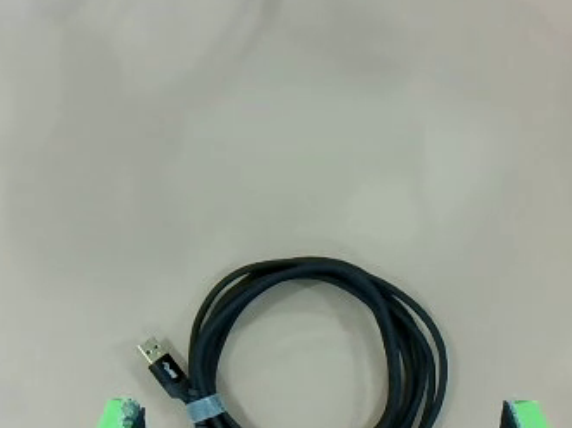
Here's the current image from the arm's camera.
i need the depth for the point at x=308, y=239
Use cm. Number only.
35.6
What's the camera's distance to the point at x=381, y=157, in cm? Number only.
37.1
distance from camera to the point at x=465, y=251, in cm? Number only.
35.6
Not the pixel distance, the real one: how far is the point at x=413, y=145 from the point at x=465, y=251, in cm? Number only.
7.1
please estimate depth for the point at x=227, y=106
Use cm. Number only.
37.9
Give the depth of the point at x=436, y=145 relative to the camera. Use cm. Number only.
37.5
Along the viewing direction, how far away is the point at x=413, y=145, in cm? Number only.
37.4
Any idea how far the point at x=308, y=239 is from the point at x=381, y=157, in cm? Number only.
6.7
